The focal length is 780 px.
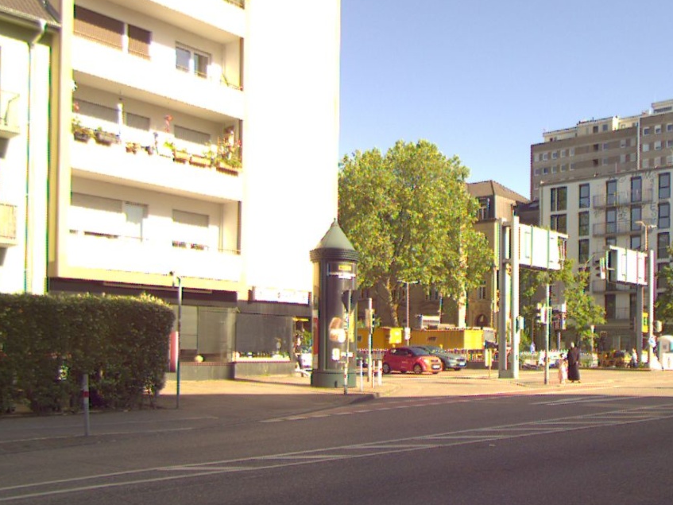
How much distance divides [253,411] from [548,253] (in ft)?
84.3

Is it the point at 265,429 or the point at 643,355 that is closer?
the point at 265,429

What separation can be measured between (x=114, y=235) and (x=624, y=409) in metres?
16.2

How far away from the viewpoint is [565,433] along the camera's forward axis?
11302 millimetres

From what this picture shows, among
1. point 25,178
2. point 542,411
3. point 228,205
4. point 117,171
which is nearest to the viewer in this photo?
point 542,411

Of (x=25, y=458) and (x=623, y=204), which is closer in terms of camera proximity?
(x=25, y=458)

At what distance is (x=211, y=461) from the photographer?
8.75 m

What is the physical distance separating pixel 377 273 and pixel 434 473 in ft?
231

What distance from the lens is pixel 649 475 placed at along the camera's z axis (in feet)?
25.6

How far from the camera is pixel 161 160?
26.2 metres

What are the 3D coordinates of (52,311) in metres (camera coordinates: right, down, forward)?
(-5.76, 1.18, 16.36)

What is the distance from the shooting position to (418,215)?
237 ft

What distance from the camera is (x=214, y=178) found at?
27.7 m

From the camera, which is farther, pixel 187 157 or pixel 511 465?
pixel 187 157

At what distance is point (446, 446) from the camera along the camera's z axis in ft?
32.0

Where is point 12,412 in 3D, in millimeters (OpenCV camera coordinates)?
(-6337, 3029, 15590)

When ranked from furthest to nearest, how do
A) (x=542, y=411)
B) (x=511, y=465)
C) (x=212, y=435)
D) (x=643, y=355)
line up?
(x=643, y=355) → (x=542, y=411) → (x=212, y=435) → (x=511, y=465)

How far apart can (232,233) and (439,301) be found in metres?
48.3

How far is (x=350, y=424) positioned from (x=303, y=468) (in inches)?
196

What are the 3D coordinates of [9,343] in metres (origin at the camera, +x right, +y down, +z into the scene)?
(-6.44, 1.74, 15.84)

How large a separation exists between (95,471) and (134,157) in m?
18.5

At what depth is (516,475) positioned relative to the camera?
25.6ft

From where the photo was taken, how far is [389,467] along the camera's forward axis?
8.35m
